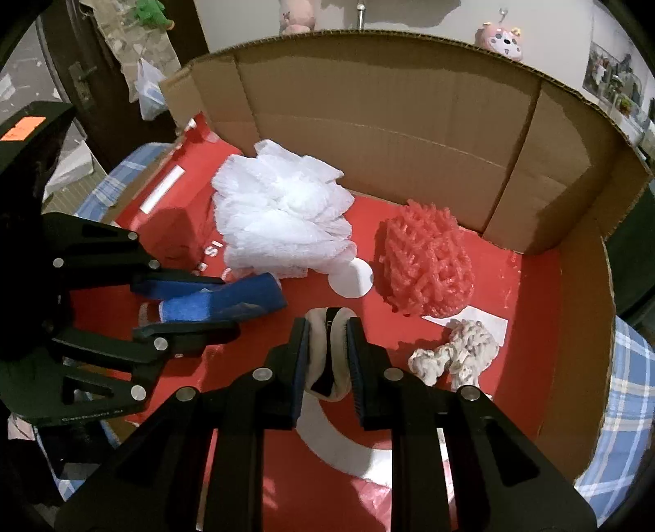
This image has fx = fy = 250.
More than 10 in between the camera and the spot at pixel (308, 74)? no
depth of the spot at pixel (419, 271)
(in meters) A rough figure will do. around 0.12 m
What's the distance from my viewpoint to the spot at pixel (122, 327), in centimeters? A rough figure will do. around 16 cm
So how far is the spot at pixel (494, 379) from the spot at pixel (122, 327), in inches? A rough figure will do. around 11 in
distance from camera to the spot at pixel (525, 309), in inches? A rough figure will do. around 6 in
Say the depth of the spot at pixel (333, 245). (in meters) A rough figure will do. around 0.16 m
